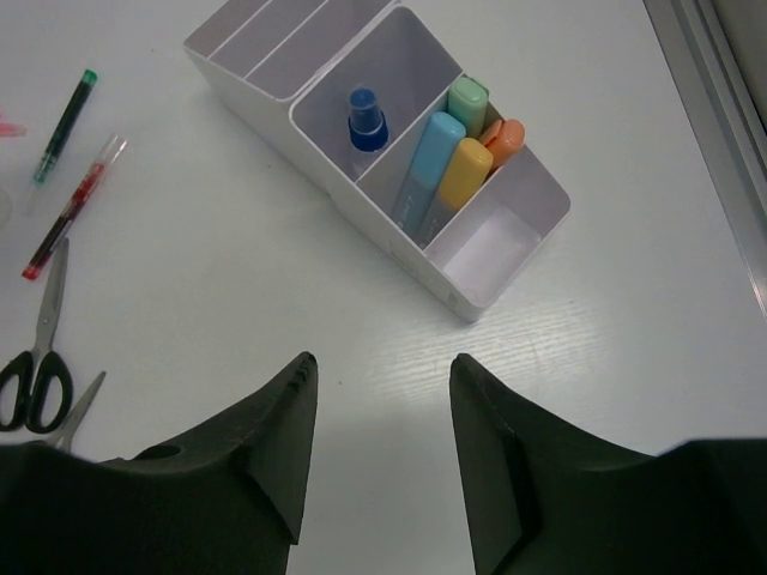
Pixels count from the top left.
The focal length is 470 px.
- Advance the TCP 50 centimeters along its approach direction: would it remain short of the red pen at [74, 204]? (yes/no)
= no
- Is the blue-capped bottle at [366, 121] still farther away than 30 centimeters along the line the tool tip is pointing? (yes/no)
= no
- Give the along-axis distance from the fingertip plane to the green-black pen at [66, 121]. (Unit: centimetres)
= 30.4
